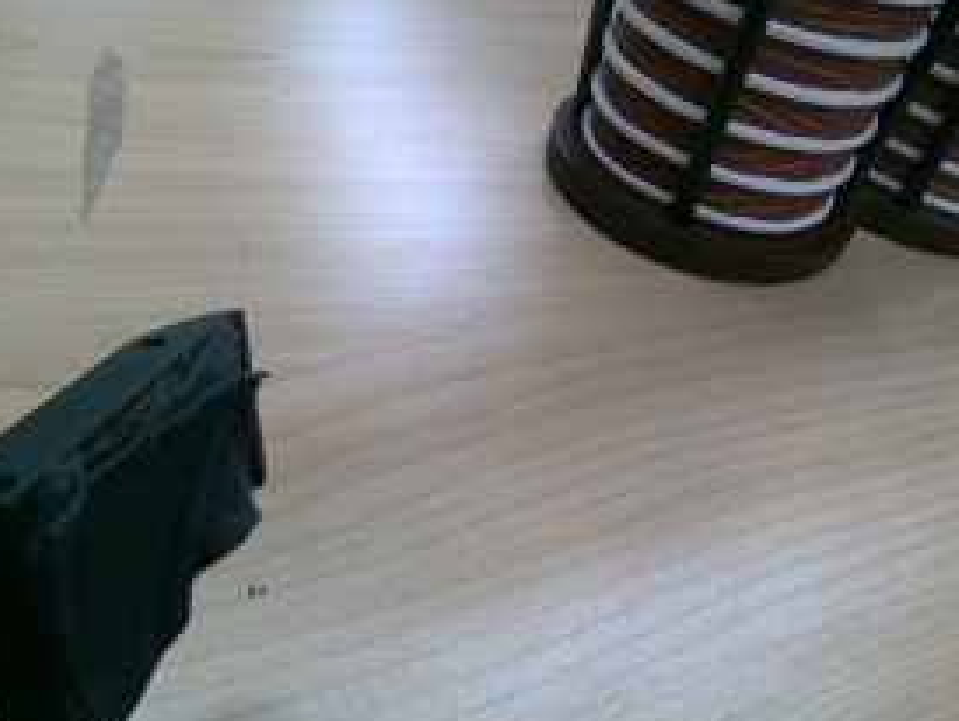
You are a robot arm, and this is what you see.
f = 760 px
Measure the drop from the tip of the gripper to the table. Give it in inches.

Roughly 2.2 inches

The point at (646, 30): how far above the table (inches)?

Roughly 2.3 inches

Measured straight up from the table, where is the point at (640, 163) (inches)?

Roughly 0.9 inches

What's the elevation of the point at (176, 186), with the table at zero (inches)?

Roughly 0.0 inches

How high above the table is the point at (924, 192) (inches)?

Roughly 0.8 inches

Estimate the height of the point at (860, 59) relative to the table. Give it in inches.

Roughly 2.7 inches

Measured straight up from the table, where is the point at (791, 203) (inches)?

Roughly 0.9 inches

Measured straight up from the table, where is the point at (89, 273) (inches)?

Roughly 0.0 inches

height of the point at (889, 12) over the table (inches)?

Roughly 3.2 inches

